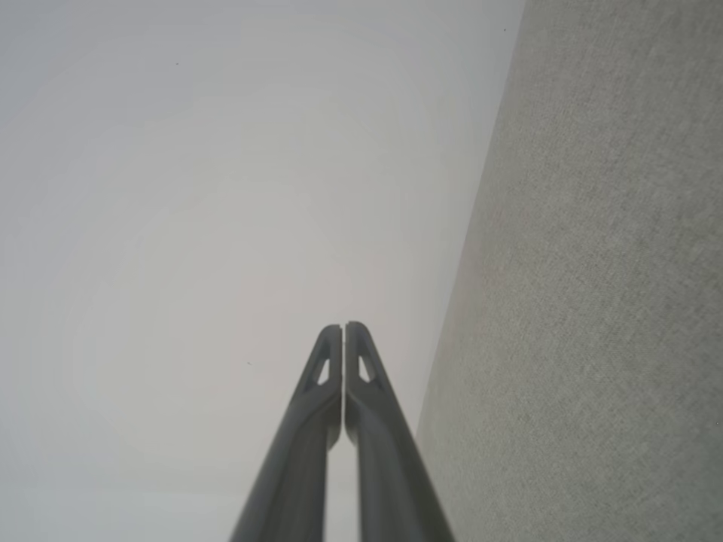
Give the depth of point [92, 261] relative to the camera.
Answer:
Approximately 0.550 metres.
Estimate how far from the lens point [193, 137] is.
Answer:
Approximately 0.491 metres.
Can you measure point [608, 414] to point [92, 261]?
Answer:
Approximately 0.654 metres.
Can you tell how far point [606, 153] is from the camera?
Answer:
Approximately 0.196 metres.
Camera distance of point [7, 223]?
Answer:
Approximately 0.504 metres.
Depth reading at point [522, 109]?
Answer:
Approximately 0.298 metres.
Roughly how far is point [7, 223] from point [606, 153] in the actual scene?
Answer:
Approximately 0.715 metres.
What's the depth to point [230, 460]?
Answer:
Approximately 0.771 metres.
